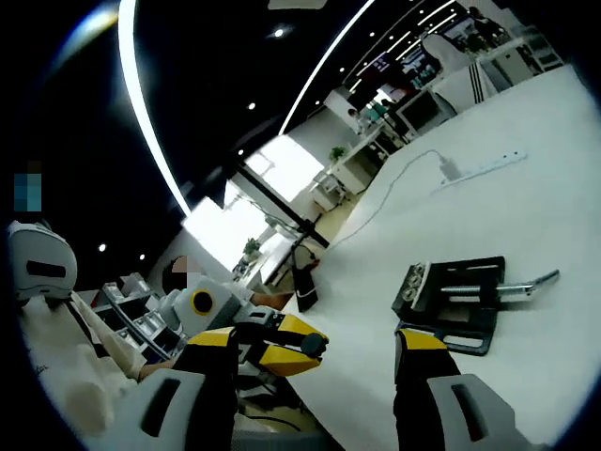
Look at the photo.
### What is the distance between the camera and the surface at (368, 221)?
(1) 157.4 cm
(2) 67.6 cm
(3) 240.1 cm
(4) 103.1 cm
2

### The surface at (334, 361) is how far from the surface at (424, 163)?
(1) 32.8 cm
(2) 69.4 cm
2

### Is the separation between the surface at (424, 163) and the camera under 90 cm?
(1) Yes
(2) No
1

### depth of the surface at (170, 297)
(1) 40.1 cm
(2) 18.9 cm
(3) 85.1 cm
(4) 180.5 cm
2

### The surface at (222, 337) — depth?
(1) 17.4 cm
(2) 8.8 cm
2

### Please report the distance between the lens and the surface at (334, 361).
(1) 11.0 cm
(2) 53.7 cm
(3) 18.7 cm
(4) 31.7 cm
4

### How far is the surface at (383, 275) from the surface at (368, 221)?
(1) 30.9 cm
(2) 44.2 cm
1

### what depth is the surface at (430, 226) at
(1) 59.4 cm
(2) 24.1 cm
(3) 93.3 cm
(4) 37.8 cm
4

